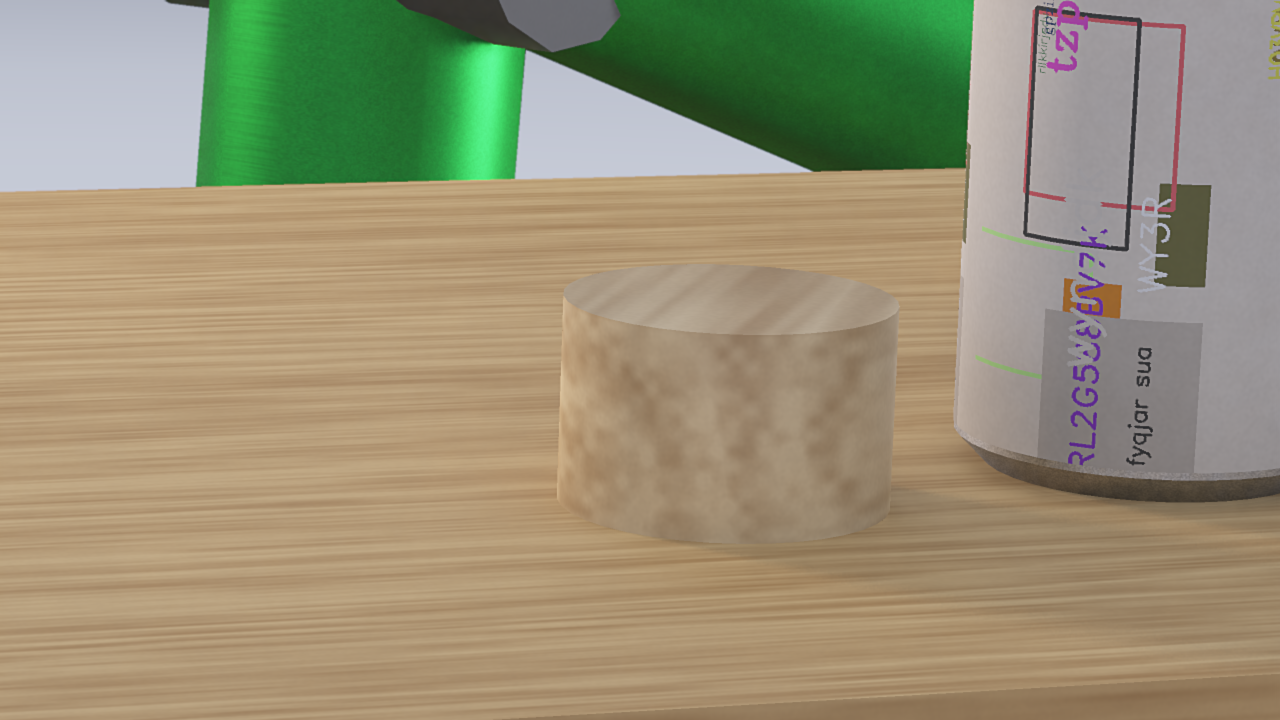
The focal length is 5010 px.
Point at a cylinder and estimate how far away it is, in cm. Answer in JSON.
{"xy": [727, 403], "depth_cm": 62.5}
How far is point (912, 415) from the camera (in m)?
0.702
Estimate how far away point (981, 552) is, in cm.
63.0
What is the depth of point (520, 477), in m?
0.659
